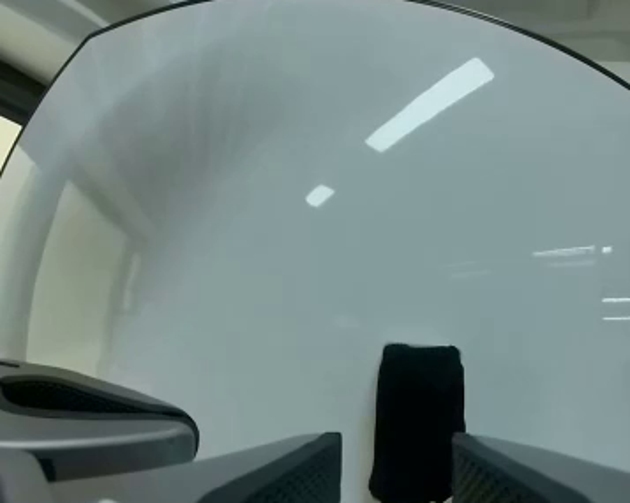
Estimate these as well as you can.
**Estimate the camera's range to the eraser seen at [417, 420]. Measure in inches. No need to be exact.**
Maybe 5 in.

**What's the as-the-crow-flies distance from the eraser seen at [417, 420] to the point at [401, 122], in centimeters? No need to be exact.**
About 26 cm.

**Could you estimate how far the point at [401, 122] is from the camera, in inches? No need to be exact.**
Close to 10 in.

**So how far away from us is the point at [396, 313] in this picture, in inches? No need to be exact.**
It's about 8 in away.

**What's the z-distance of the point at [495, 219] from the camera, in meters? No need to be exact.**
0.20 m from the camera.

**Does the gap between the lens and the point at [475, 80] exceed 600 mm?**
no

